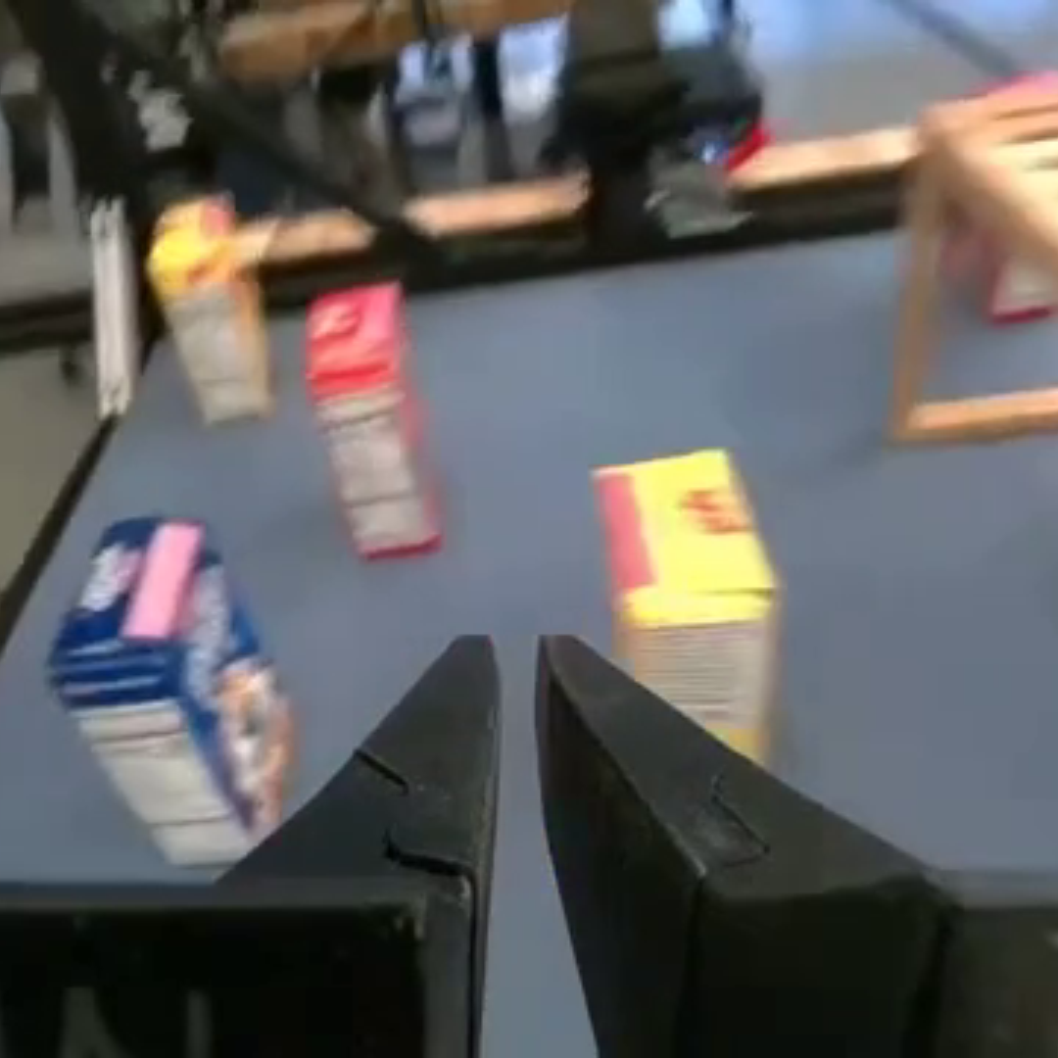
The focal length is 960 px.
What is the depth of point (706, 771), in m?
0.072
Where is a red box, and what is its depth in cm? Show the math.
Pixel: (365, 401)
Opposite edges: (347, 293), (390, 554)
Apparent size = √((390 − 347)² + (554 − 293)²) = 265 px
Physical size ≈ 12.0 cm
Depth = focal length × physical size ÷ apparent size = 960 × 12.0 ÷ 265 = 43.5 cm
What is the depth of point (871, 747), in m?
0.349
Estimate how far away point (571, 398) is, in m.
0.525
